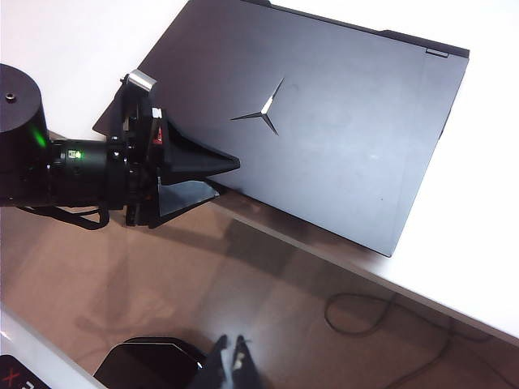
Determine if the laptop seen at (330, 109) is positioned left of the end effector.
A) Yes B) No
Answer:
B) No
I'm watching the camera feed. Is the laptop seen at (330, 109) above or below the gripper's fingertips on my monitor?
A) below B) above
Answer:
B) above
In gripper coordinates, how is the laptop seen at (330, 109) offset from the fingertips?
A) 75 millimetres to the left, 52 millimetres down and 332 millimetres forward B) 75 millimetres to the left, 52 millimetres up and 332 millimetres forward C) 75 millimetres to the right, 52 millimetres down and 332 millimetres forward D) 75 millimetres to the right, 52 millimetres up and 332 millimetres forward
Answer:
C) 75 millimetres to the right, 52 millimetres down and 332 millimetres forward
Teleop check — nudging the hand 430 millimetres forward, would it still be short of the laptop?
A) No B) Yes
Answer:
A) No
